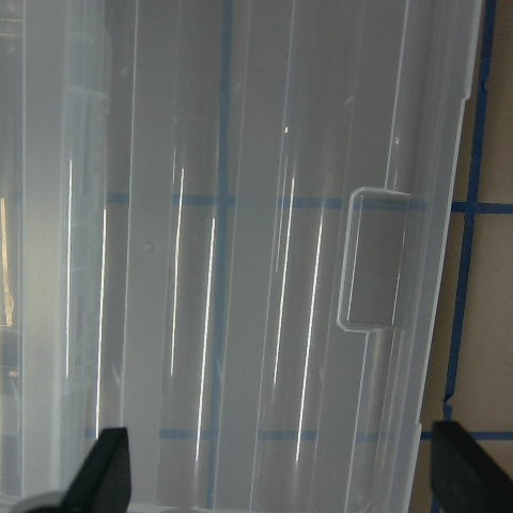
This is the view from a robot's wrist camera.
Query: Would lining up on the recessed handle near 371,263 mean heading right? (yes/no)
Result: yes
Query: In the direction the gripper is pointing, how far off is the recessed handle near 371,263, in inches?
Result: Close to 12.9 inches.
